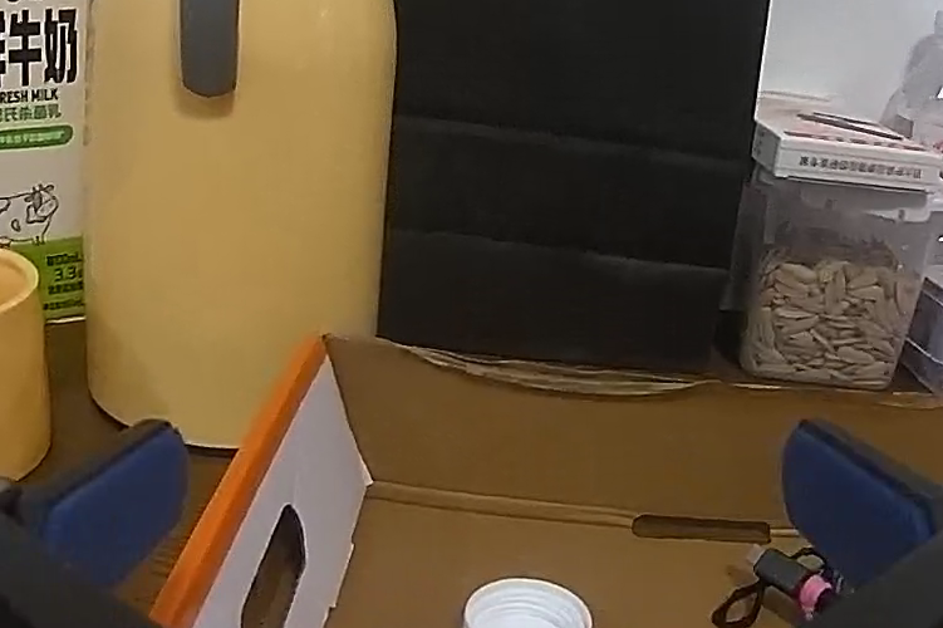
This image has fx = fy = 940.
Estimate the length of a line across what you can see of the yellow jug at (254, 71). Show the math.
True size ~ 12.7 cm
Edges: (91, 63), (392, 78)
Size in the image = sqrt((392 - 91)**2 + (78 - 63)**2) = 301 px
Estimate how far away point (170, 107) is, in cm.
34.7
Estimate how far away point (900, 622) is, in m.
0.07
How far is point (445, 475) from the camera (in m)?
0.36
